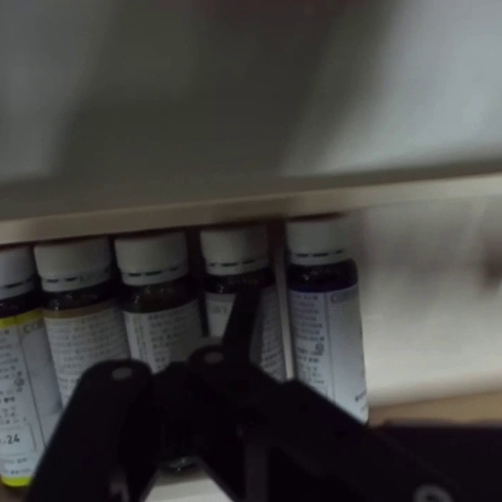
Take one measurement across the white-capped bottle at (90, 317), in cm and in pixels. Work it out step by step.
Physical size: about 2.2 cm
Opposite edges: (45, 325), (120, 312)
Apparent size = sqrt((120 - 45)^2 + (325 - 312)^2) = 76 px
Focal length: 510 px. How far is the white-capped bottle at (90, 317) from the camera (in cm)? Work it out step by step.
Depth = focal length * physical size / apparent size = 510 * 2.2 / 76 = 14.8 cm
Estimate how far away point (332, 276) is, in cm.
16.4
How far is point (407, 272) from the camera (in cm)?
18.7
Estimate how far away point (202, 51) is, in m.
0.165
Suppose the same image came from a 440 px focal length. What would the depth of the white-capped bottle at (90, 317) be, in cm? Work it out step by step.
Depth = focal length * physical size / apparent size = 440 * 2.2 / 76 = 12.7 cm
